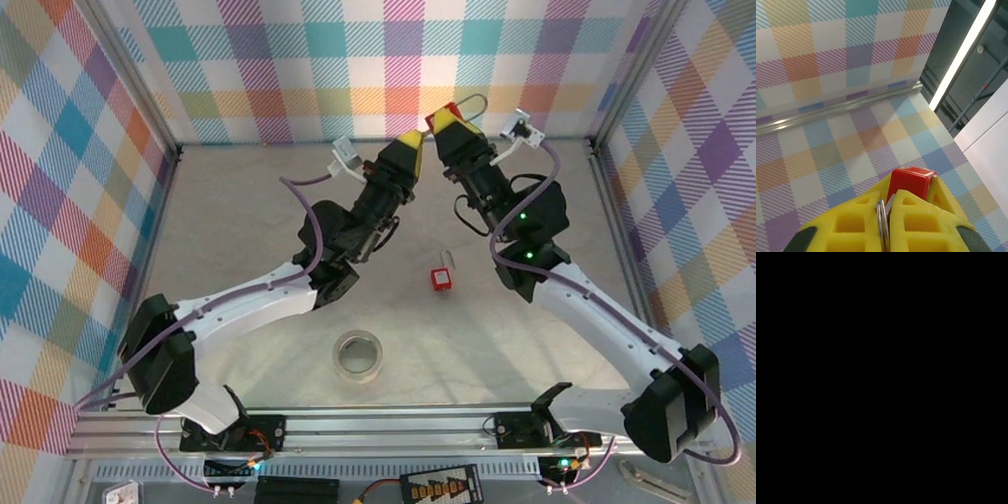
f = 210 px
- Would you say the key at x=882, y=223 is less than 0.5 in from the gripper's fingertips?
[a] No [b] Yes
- [a] No
